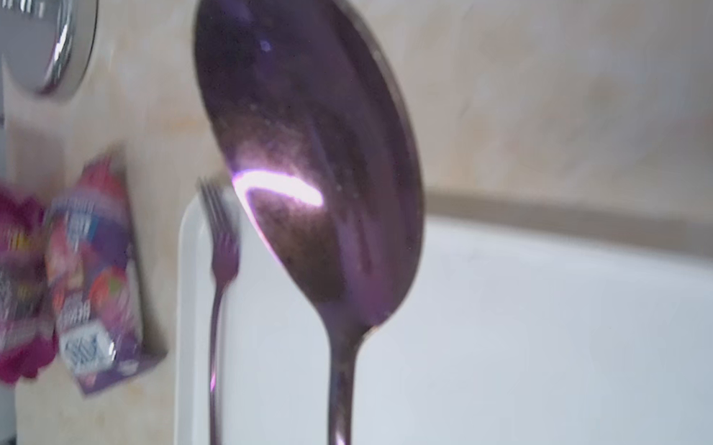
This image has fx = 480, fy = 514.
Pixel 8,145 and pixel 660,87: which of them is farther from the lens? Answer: Pixel 8,145
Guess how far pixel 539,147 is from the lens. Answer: 18.1 cm
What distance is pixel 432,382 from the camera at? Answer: 21.3 cm
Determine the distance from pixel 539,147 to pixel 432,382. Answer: 10.3 cm
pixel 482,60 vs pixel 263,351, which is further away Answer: Pixel 263,351
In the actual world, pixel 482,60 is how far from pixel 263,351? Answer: 18.7 cm
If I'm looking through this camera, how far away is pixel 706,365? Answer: 15.2 cm
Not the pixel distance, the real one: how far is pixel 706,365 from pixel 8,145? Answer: 59.9 cm
